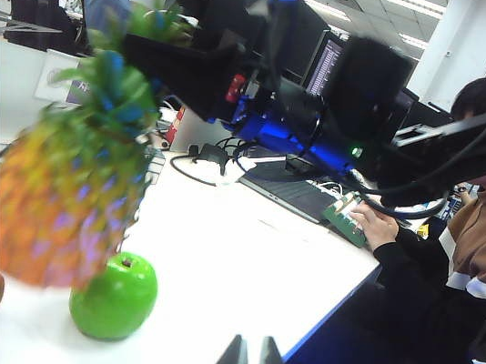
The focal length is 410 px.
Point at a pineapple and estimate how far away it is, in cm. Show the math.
Location: (71, 185)
Endpoints: (19, 278), (135, 69)
Apparent span = √((135 - 19)² + (278 - 69)²) = 239 px
Actual span ≈ 15.7 cm
Distance from the camera = focal length · actual span / apparent span = 410 · 15.7 / 239 = 26.9 cm
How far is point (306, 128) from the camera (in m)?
0.323
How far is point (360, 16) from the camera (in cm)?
634.3
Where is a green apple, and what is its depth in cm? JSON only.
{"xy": [114, 305], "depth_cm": 38.2}
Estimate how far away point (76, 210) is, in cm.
27.1
